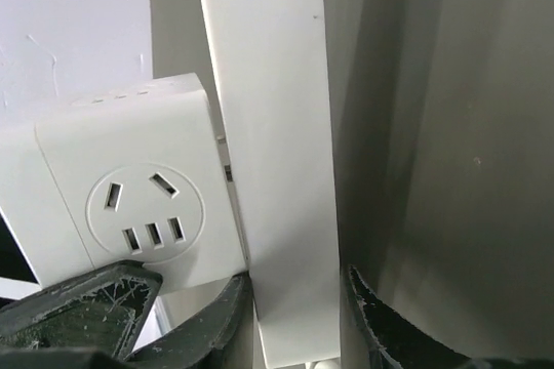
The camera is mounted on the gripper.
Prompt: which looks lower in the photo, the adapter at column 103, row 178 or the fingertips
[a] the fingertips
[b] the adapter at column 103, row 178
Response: [a]

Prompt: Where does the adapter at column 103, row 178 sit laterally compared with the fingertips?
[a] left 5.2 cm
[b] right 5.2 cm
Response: [a]

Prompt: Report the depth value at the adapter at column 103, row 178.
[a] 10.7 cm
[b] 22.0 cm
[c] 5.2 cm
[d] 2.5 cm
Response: [a]

